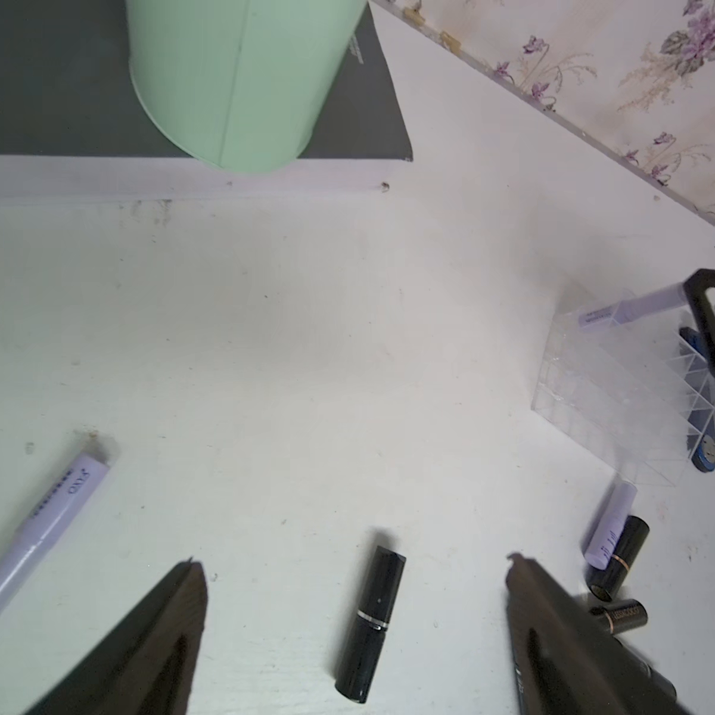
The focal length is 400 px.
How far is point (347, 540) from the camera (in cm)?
26.1
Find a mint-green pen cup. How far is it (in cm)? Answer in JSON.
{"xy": [233, 63], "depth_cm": 17.1}
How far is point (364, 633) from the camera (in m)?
0.238
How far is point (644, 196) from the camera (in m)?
0.520
